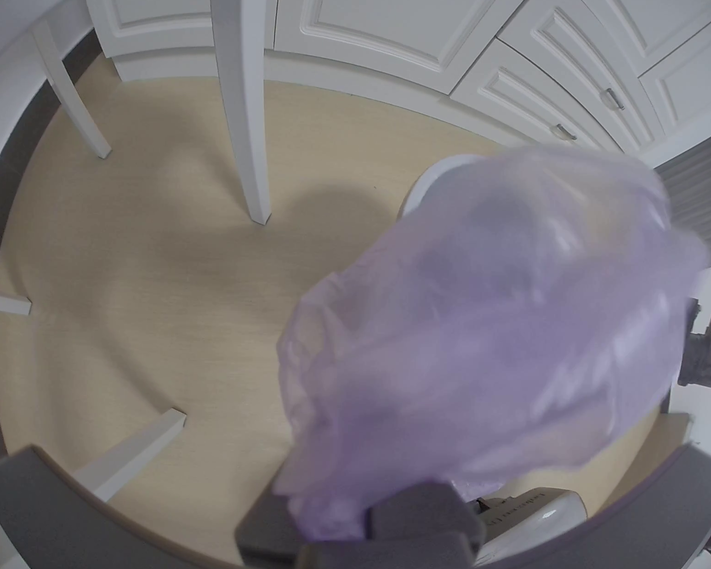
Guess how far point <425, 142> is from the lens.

Around 49.4 centimetres.

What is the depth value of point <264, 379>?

The camera is 32.3 centimetres from point <264, 379>.

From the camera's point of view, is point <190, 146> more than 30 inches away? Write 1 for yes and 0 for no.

0

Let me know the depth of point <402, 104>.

Somewhere near 48.2 centimetres.

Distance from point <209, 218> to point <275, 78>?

Straight line: 35.7 centimetres.

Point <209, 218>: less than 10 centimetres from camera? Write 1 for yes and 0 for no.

0

